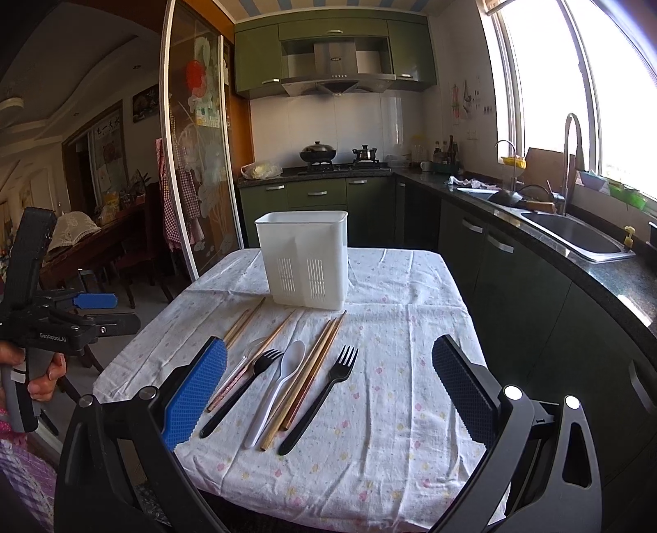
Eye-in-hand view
Seen from the camera, the spot at [350, 130] lies at a depth of 2.20 meters.
From where the picture was taken, the spot at [384, 202] is about 1.98 meters away.
Of the spot at [354, 406] and the spot at [429, 463], the one farther from the camera is the spot at [354, 406].
The distance from the camera to the spot at [253, 427] is 0.23 meters.
A string stretched from the spot at [429, 463] to the spot at [294, 192] would measure 1.98 meters.
